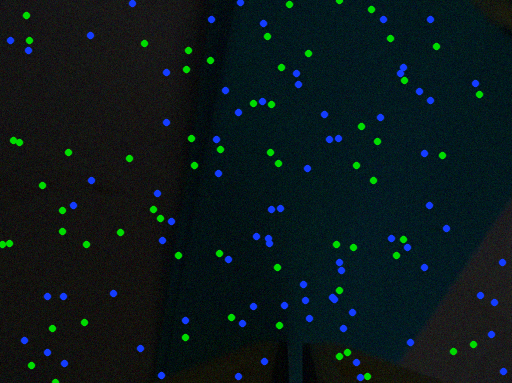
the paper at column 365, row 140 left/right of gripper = Right
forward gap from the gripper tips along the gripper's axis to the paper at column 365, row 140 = 0.02m
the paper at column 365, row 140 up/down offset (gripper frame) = Up 0.04m
